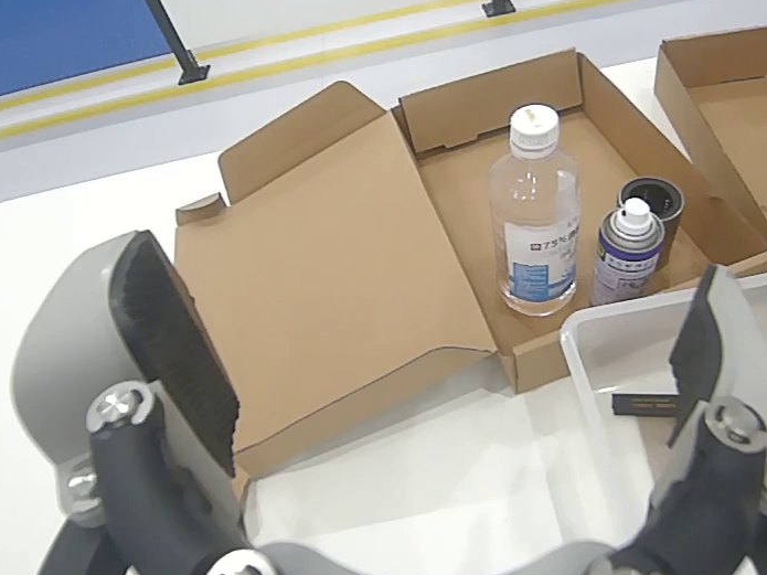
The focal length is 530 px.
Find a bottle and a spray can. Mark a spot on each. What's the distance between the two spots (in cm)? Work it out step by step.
Bottle: pixel (534, 190), depth ≈ 35.1 cm
Spray can: pixel (632, 234), depth ≈ 36.3 cm
Offset in the image plane ≈ 7.6 cm
Depth offset = 36.3 - 35.1 = 1.2 cm
Total distance = √(offset in the image plane² + depth offset²) = √(7.6² + 1.2²) = 7.7 cm
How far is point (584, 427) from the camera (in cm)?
38.6
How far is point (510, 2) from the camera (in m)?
2.421
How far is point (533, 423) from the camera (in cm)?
39.2
